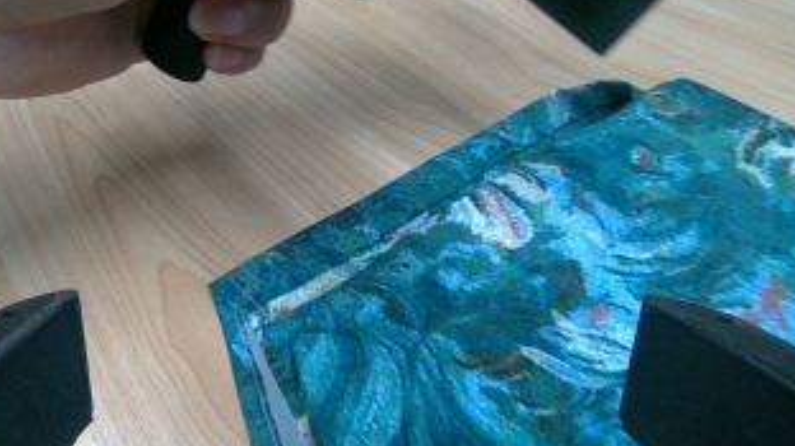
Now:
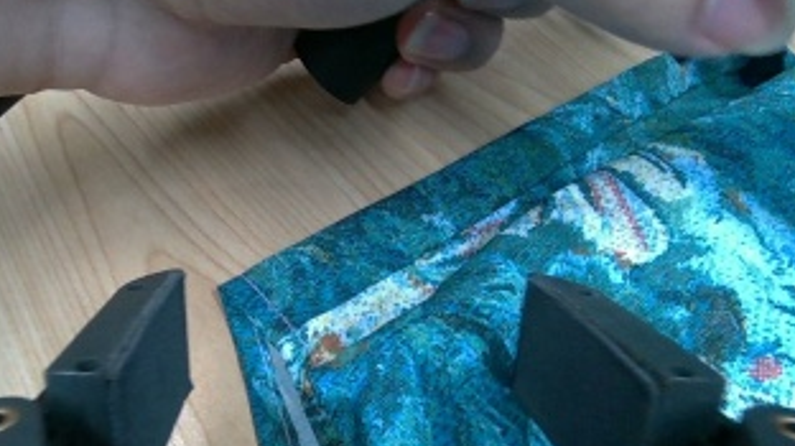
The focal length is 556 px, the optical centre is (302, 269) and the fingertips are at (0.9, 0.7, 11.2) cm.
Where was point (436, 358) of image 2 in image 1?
[347, 311]
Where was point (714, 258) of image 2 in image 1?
[566, 240]
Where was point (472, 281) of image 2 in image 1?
[380, 264]
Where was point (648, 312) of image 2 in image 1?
[517, 281]
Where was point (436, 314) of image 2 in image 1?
[351, 285]
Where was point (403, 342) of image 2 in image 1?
[326, 304]
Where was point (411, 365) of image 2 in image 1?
[329, 317]
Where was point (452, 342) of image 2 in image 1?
[358, 301]
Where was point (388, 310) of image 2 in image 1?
[326, 290]
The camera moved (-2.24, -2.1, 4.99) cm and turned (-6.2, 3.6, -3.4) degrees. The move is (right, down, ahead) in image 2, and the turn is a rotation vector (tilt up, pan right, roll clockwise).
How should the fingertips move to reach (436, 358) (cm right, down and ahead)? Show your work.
Same point in image 1: (347, 311)
Lens distortion: small
With the camera's turn undone = (347, 311) rotated by (6.2, -3.6, 3.4) degrees = (311, 252)
Parallax in x = 311 - 436 = -125 px
Pixels from centre = 311 - 302 = 9 px
Depth = (focal length * move right - pixels from centre * move ahead) / parallax = (556 * (-2.24) - 9 * 4.99) / (-125) = (-1245.44 - 44.91) / (-125) = -1290.35 / (-125) = 10.3 cm
Right of the camera = (x - centre x) * depth / focal length = (436 - 302) * 10.3 / 556 = 2.5 cm
Down from the camera = (y - centre y) * depth / focal length = (358 - 269) * 10.3 / 556 = 1.6 cm
From the fingertips = (right, down, depth) - fingertips = (2.5, 1.6, 10.3) - (0.9, 0.7, 11.2) = (1.6, 0.9, -0.9) cm
Between the fingers? yes
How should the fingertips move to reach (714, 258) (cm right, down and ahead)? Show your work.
Same point in image 1: (566, 240)
Lens distortion: small
With the camera's turn undone = (566, 240) rotated by (6.2, -3.6, 3.4) degrees = (530, 195)
Parallax in x = 530 - 714 = -184 px
Pixels from centre = 530 - 302 = 228 px
Depth = (focal length * move right - pixels from centre * move ahead) / parallax = (556 * (-2.24) - 228 * 4.99) / (-184) = (-1245.44 - 1137.72) / (-184) = -2383.16 / (-184) = 13.0 cm
Right of the camera ≈ 9.8 cm
Down from the camera ≈ -0.3 cm
From the fingertips = (right, down, depth) - fingertips = (9.8, -0.3, 13.0) - (0.9, 0.7, 11.2) = (8.9, -1.0, 1.8) cm
Between the fingers? no
